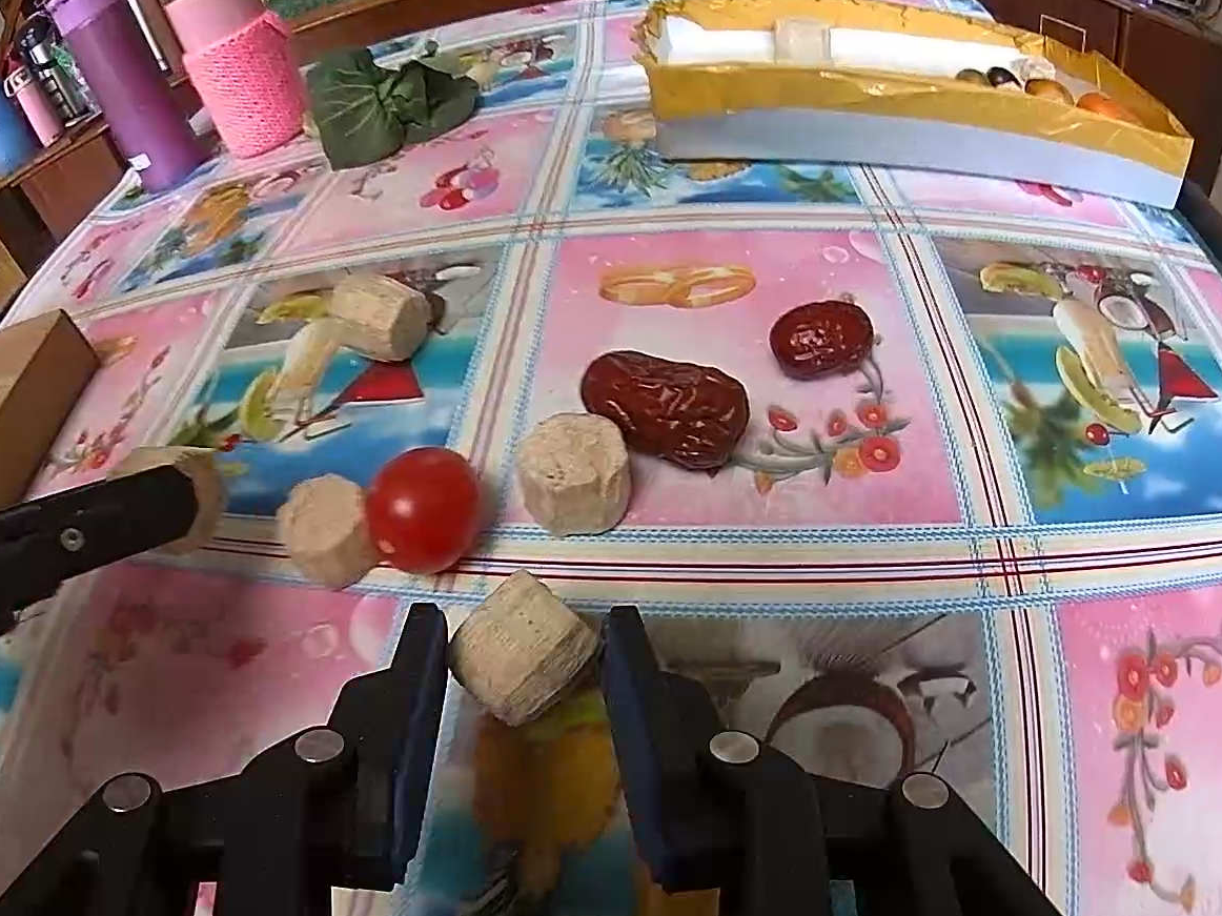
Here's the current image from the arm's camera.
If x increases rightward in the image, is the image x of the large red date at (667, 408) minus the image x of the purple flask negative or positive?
Positive.

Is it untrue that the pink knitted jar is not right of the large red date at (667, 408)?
No.

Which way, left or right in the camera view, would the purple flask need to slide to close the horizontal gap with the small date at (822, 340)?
Right.

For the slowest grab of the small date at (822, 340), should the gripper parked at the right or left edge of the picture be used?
Left.

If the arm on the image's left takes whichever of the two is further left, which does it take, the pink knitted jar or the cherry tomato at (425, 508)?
The pink knitted jar.

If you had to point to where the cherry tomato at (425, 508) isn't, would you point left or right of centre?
Right.

